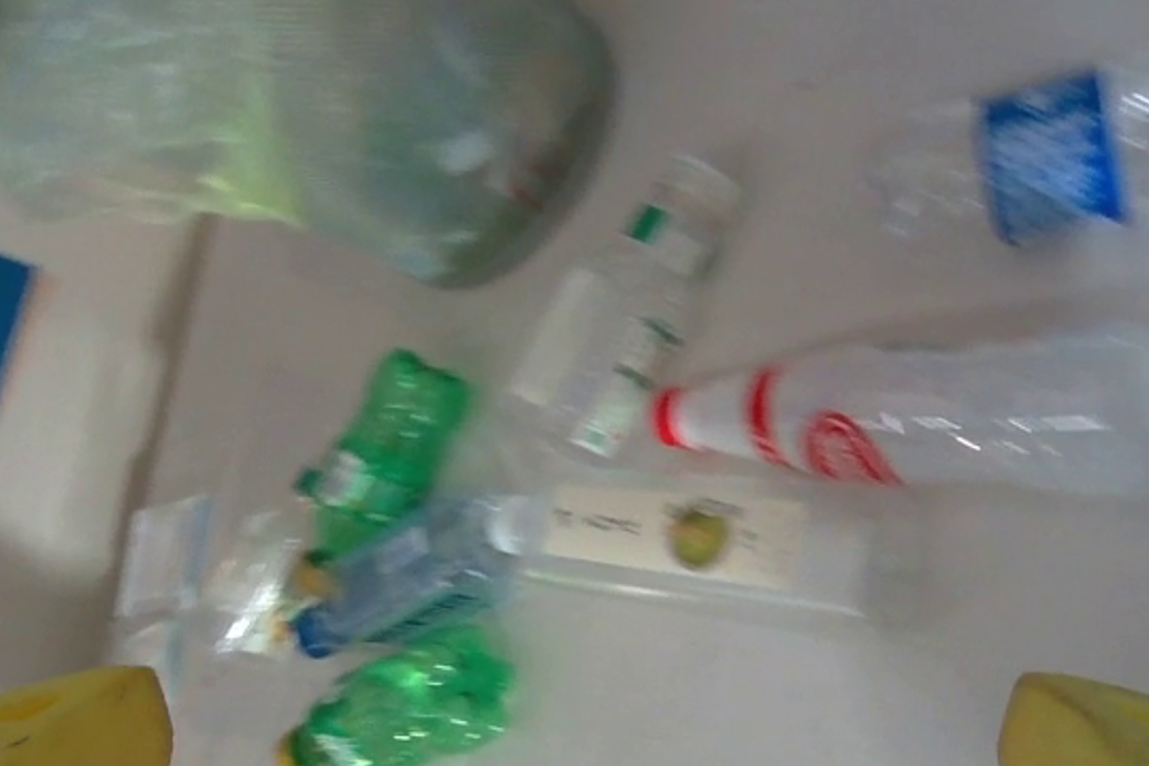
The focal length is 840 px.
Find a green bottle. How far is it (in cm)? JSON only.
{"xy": [429, 700], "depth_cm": 41.1}
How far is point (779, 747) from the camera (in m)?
0.34
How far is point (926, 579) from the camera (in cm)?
32.7
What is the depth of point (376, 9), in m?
0.38
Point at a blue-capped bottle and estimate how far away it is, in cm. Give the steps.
Pixel: (1139, 139)
Endpoints: (1044, 79), (1087, 231)
Apparent size = √((1087 - 1044)² + (231 - 79)²) = 158 px
Real size ≈ 5.6 cm
Distance from the camera = focal length × real size / apparent size = 840 × 5.6 / 158 = 29.8 cm
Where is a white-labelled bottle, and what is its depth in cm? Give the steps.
Pixel: (617, 321)
Endpoints: (552, 445), (704, 164)
Apparent size = √((704 - 552)² + (445 - 164)²) = 319 px
Real size ≈ 15.8 cm
Distance from the camera = focal length × real size / apparent size = 840 × 15.8 / 319 = 41.6 cm
